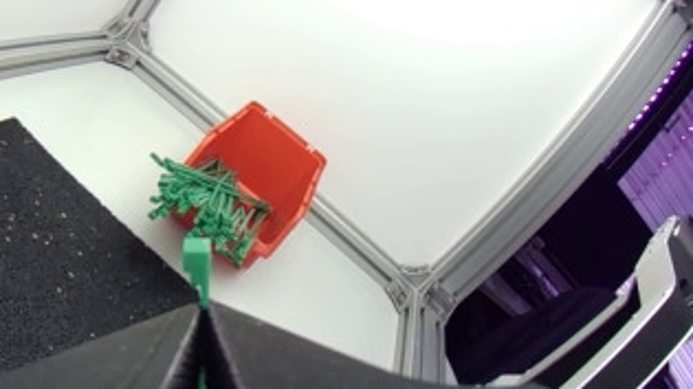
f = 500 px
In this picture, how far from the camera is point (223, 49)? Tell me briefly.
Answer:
Approximately 81.3 centimetres.
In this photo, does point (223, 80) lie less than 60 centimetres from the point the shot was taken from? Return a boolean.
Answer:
false
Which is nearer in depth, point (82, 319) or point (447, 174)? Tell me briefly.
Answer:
Point (82, 319) is nearer.
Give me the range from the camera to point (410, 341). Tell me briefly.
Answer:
Roughly 73.4 centimetres.
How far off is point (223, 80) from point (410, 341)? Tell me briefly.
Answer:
Straight line: 53.2 centimetres.
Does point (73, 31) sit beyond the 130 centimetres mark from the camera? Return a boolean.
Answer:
false
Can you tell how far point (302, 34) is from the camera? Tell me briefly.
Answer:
I'd say 79.1 centimetres.
